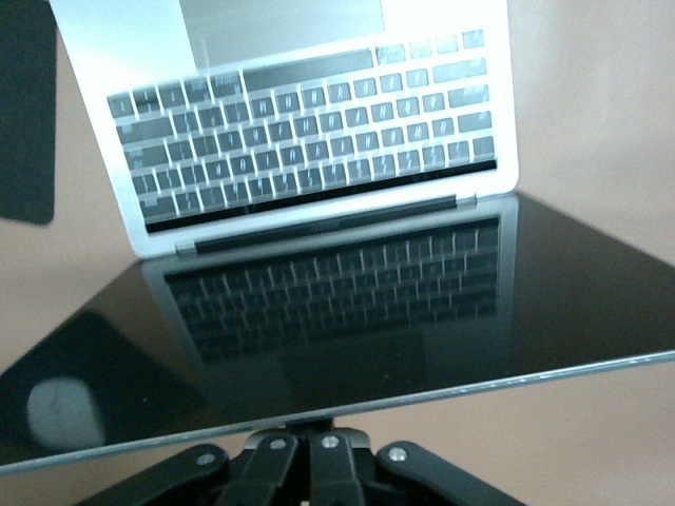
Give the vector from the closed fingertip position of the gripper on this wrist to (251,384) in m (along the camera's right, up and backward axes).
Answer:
(-0.026, 0.011, 0.000)

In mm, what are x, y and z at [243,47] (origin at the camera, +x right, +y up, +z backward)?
(-68, 146, -282)

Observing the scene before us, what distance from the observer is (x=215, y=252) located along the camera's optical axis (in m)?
0.309

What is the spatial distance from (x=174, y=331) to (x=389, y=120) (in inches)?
8.00

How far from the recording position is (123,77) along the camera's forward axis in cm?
28.5

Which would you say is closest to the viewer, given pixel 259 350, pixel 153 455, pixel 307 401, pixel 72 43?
pixel 307 401

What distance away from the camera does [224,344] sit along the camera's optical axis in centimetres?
19.5

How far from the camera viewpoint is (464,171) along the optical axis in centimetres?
30.9

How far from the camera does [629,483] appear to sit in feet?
1.279

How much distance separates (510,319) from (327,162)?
0.181 meters

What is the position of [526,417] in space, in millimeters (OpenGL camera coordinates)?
(169, -146, -369)

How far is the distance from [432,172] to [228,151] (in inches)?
6.02

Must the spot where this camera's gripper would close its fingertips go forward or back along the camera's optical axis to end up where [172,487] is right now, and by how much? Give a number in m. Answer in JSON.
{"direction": "back", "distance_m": 0.067}

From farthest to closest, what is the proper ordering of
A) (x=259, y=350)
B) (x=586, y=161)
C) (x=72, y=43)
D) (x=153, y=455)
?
1. (x=153, y=455)
2. (x=586, y=161)
3. (x=72, y=43)
4. (x=259, y=350)

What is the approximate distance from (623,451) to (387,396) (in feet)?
1.203

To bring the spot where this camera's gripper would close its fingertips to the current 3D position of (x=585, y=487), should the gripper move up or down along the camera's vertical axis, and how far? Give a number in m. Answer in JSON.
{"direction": "down", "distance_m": 0.159}

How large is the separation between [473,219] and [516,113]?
0.302 ft

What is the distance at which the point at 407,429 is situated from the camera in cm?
36.9

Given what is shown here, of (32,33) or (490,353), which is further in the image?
(32,33)

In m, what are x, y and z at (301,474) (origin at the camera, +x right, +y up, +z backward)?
(-0.012, -0.064, -0.120)

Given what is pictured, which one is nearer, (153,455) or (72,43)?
(72,43)

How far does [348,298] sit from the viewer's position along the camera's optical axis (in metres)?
0.215

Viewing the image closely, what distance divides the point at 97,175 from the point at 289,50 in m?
0.172

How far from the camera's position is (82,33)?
0.910ft

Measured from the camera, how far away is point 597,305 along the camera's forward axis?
0.573 ft

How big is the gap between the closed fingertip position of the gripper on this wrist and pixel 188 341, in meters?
0.078
